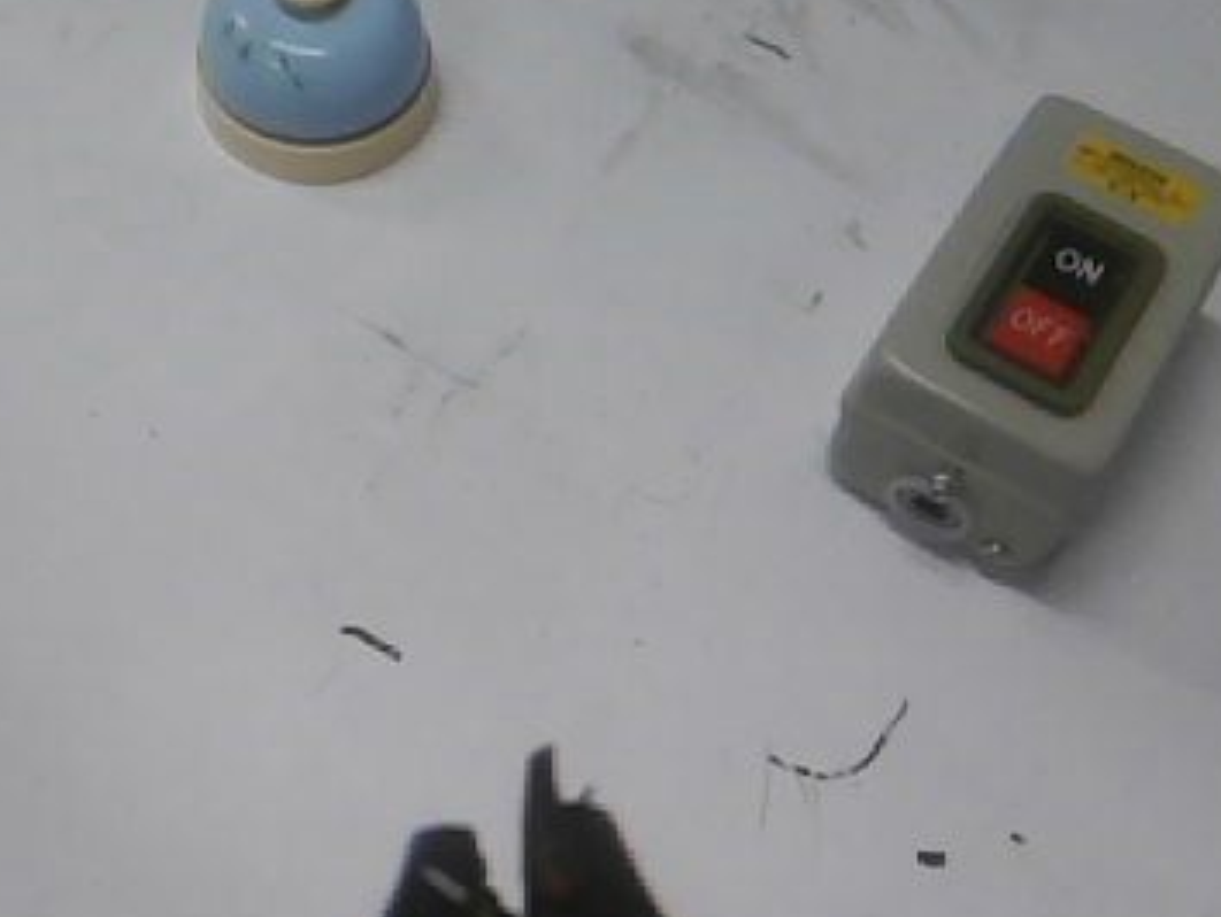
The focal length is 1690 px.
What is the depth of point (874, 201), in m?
0.45
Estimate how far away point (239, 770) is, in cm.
36.6
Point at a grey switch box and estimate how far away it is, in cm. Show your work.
Pixel: (998, 391)
Edge pixels: (920, 538), (1140, 132)
Apparent span = √((1140 − 920)² + (538 − 132)²) = 462 px
Real span ≈ 10.8 cm
Distance = focal length × real span / apparent span = 1690 × 10.8 / 462 = 39.5 cm
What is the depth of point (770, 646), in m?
0.39
